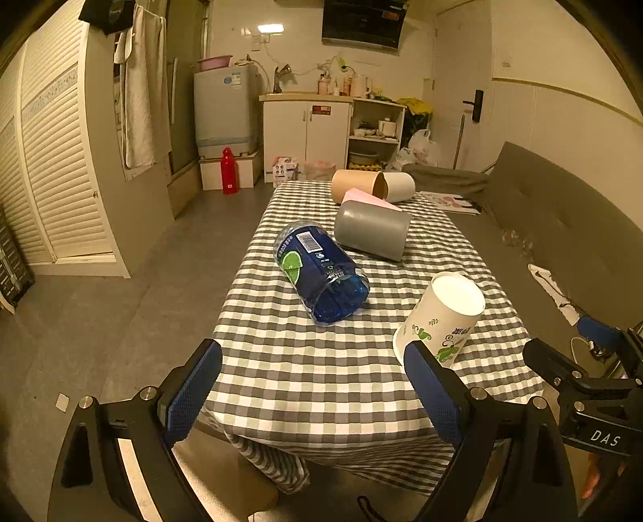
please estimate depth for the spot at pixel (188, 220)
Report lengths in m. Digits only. 1.51
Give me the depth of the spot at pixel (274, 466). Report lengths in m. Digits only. 0.22
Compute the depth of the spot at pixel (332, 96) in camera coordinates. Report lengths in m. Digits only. 1.60
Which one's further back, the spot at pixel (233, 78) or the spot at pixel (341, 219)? spot at pixel (233, 78)
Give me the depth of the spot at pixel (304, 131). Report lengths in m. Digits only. 1.79
